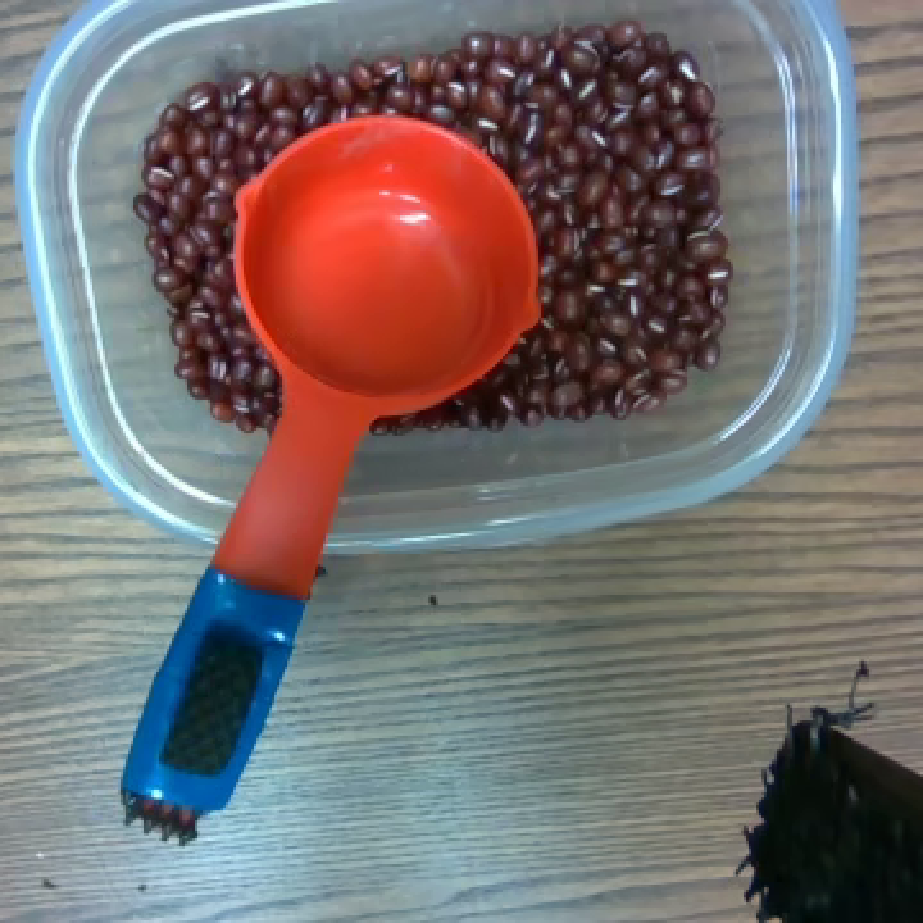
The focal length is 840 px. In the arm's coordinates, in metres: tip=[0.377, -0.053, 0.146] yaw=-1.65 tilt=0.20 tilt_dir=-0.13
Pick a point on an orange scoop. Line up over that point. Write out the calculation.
Orange scoop: pixel (388, 252)
Where the gripper would land: (370, 543)
Gap right in the image ≈ 0.003 m
Gap up in the image ≈ 0.057 m
Image right, in the arm's axes = (cos(yaw), sin(yaw)) = (cos(-1.65), sin(-1.65)) = (-0.079, -0.997)
Image up, in the arm's axes = (-sin(yaw), cos(yaw)) = (0.997, -0.079)
Move = gap right × image right + gap up × image up = 0.003 × (-0.079, -0.997) + 0.057 × (0.997, -0.079) = (0.057, -0.007) m
New position = tip + move = (0.377, -0.053) + (0.057, -0.007) = (0.434, -0.060) m
Length of the move = √(0.057² + (-0.007)²) = 0.057 m
Already lined up (within 0.02 m)? 0.057 ≥ 0.02, so no
